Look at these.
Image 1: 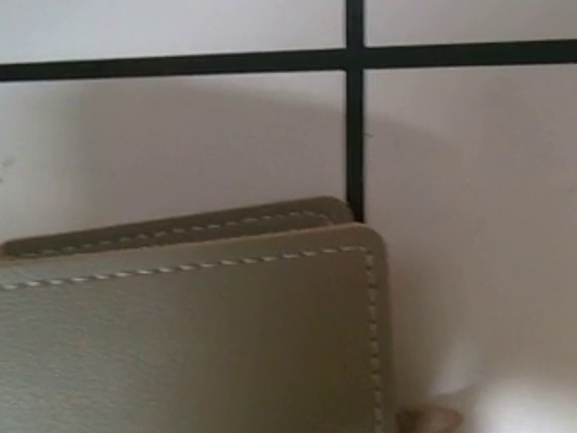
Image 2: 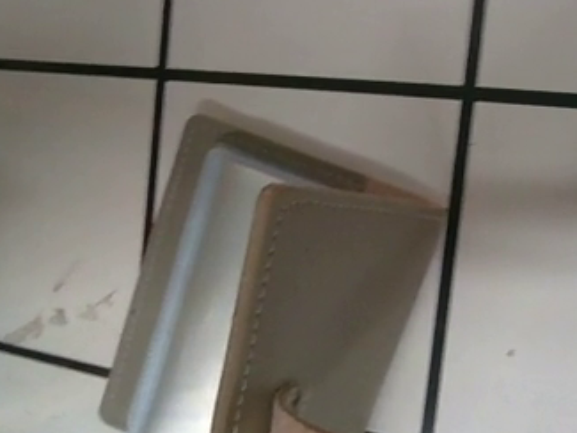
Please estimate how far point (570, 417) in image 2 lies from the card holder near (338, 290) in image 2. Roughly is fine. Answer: 8 cm.
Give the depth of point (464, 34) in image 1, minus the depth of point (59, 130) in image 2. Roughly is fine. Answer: -13 cm.
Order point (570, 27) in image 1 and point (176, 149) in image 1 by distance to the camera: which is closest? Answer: Point (570, 27) in image 1.
